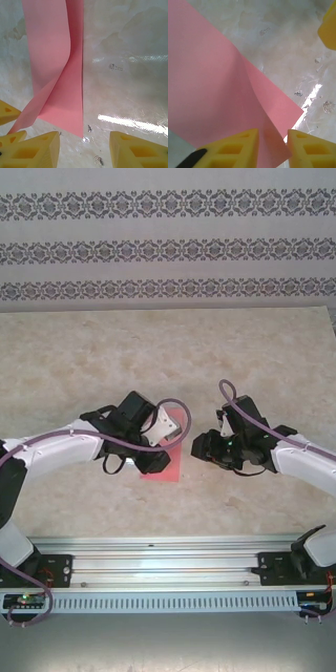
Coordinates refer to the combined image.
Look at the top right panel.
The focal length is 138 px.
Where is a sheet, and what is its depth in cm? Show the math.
Position in the image: (204, 87)
Edge pixels: (175, 133), (245, 58)
Size in the image = sqrt((245 - 175)^2 + (133 - 58)^2) = 103 px
Real size: about 9.7 cm
Depth = focal length * real size / size in the image = 138 * 9.7 / 103 = 13.0 cm
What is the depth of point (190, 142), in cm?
12.9
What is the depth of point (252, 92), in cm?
14.5
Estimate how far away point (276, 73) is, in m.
0.152
